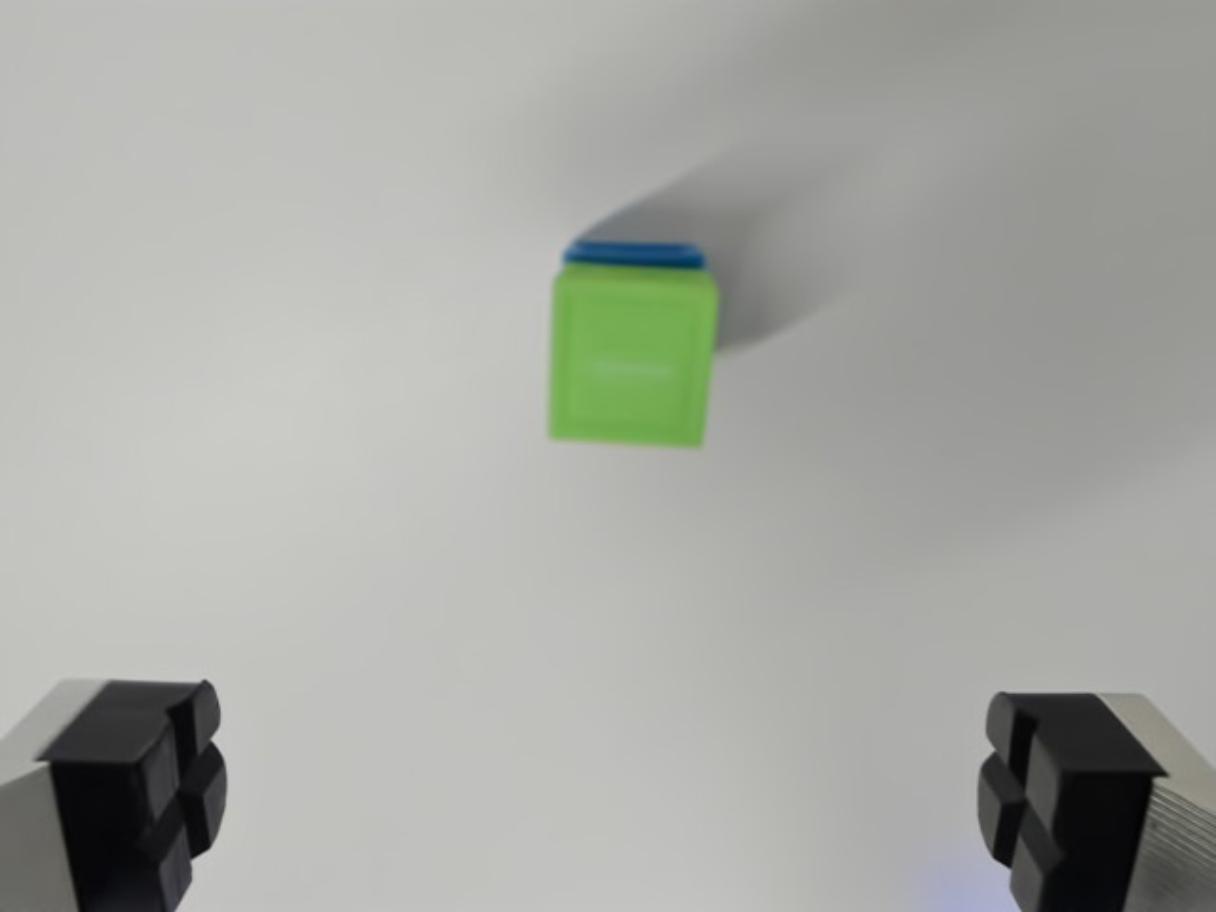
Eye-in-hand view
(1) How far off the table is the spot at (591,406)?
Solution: approximately 104 mm
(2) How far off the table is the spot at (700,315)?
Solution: approximately 104 mm
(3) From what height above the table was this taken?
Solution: approximately 415 mm
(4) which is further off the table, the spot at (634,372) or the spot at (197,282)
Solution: the spot at (634,372)
